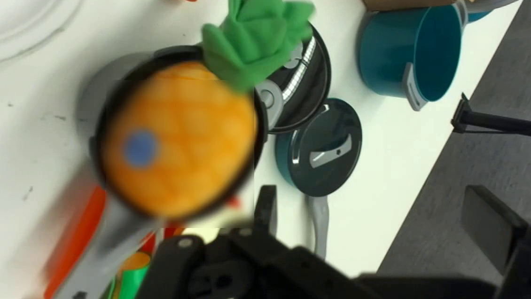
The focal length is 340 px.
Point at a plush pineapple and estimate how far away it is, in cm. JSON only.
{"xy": [180, 138], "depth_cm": 19.0}
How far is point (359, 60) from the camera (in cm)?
42.9
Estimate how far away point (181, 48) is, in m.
0.205
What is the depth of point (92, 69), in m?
0.247
